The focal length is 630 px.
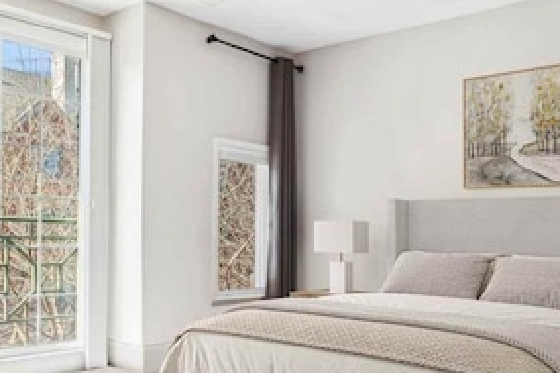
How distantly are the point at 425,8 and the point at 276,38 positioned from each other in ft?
4.59

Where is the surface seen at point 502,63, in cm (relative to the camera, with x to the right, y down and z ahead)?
(160, -87, 446)

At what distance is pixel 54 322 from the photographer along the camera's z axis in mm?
4716

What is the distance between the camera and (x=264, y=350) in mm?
2706

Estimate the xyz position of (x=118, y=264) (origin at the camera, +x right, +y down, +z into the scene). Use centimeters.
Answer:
(-122, 61, 488)

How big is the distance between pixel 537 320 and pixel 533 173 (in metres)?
1.70

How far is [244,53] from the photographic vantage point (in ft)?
18.1

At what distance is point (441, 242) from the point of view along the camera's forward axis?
14.7 ft

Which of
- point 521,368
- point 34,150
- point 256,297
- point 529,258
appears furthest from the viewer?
point 256,297

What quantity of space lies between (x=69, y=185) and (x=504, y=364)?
3.73 meters

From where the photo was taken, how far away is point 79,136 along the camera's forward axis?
196 inches

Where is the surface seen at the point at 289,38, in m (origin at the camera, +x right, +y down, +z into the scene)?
(0.10, -1.24, 5.49)

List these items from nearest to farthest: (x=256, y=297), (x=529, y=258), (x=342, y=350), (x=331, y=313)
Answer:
(x=342, y=350)
(x=331, y=313)
(x=529, y=258)
(x=256, y=297)

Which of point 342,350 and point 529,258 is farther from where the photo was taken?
point 529,258

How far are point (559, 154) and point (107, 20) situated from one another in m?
3.53

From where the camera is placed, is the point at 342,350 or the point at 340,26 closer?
the point at 342,350

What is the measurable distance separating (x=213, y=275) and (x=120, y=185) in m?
1.01

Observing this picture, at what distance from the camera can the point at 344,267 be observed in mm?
4781

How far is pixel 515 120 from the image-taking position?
170 inches

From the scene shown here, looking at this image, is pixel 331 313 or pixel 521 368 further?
pixel 331 313

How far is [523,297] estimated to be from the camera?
346 cm

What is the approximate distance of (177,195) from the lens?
4.92 metres

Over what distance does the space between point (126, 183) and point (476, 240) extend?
2.62m
